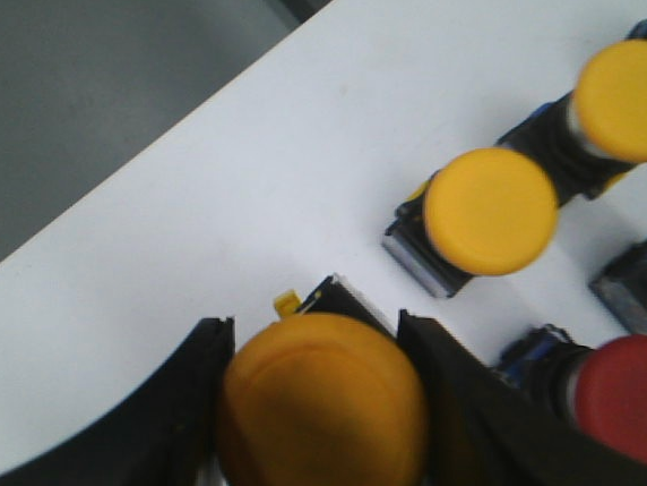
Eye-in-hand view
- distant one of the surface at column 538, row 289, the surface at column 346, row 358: surface at column 538, row 289
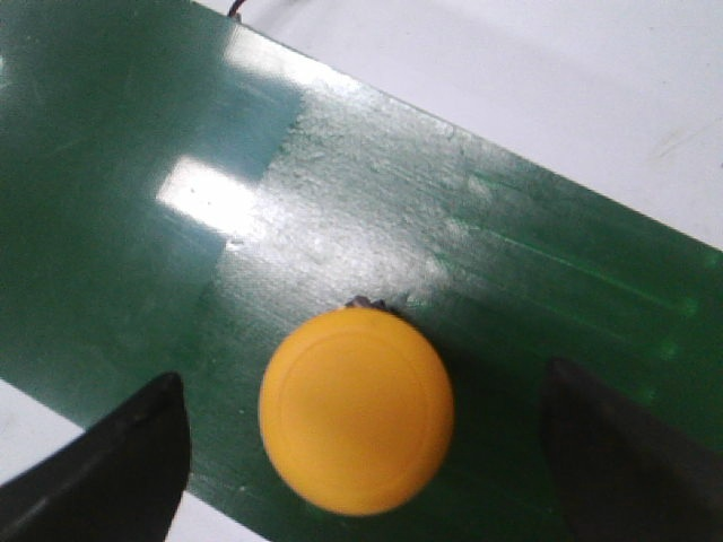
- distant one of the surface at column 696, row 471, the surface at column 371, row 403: surface at column 371, row 403
